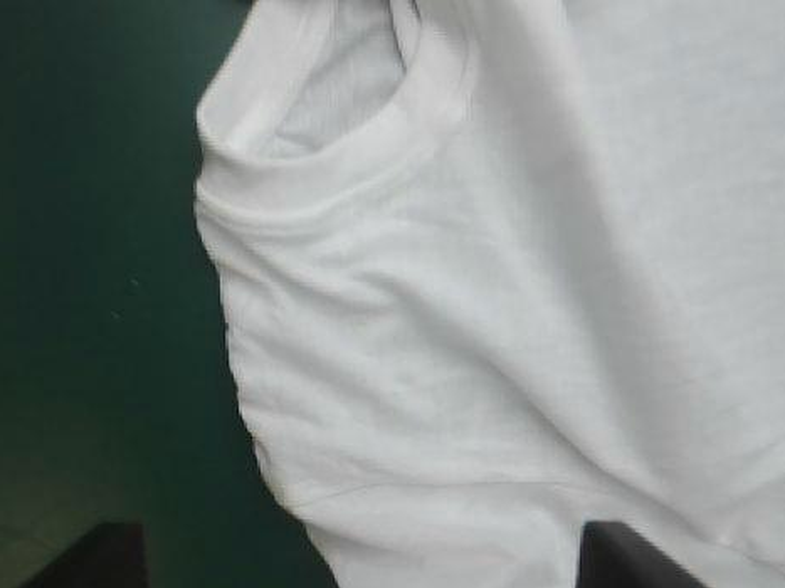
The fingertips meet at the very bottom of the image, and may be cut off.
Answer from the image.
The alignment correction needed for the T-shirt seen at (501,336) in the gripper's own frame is 4.9 cm to the right and 2.1 cm down.
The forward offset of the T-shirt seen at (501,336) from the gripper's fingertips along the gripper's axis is 16.9 cm.
